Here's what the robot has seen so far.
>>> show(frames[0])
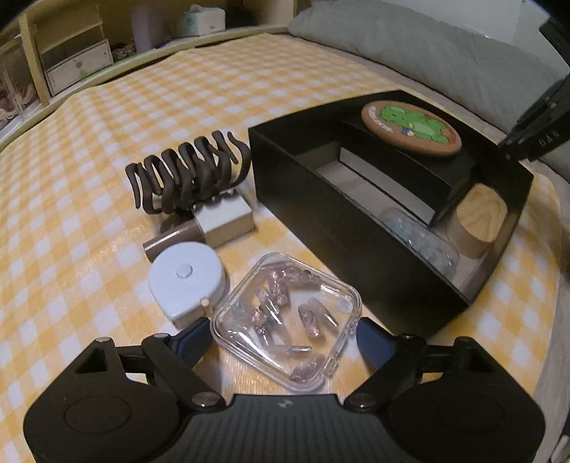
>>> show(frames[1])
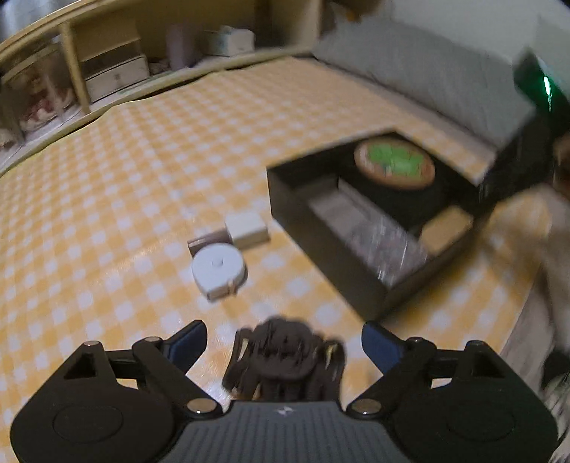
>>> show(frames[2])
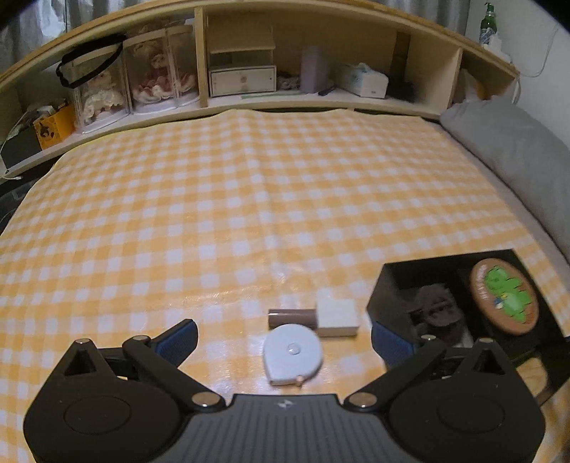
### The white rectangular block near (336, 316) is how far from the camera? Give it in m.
Approx. 0.242 m

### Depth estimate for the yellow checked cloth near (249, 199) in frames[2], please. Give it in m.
Approx. 0.357 m

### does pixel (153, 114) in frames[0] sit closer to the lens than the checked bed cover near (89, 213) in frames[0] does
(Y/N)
N

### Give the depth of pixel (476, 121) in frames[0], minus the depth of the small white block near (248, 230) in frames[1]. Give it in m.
0.083 m

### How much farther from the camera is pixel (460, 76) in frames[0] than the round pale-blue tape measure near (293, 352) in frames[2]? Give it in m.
0.146 m

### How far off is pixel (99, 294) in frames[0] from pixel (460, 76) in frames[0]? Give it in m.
Approx. 0.690 m

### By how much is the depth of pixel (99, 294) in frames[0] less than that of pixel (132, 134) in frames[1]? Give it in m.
0.275 m

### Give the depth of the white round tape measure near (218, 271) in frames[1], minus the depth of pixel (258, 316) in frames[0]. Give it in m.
0.109 m

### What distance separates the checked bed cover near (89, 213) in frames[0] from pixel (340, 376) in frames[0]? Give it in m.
Approx. 0.256 m

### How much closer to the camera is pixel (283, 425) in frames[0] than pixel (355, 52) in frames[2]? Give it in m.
0.610 m

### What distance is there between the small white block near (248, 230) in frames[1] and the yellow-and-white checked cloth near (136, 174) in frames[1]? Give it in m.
Approx. 0.222 m

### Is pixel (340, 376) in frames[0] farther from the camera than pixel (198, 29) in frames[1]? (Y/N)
N

